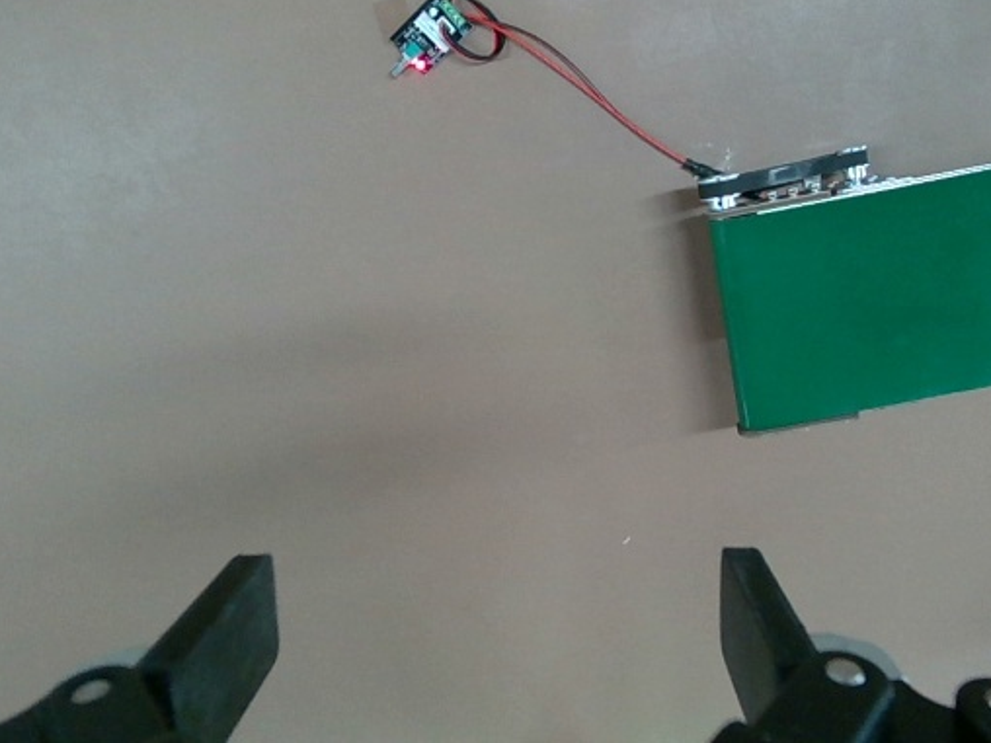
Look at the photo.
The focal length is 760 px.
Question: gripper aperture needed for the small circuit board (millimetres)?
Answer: I'd put it at 35 mm.

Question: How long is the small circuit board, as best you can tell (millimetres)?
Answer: It measures roughly 64 mm.

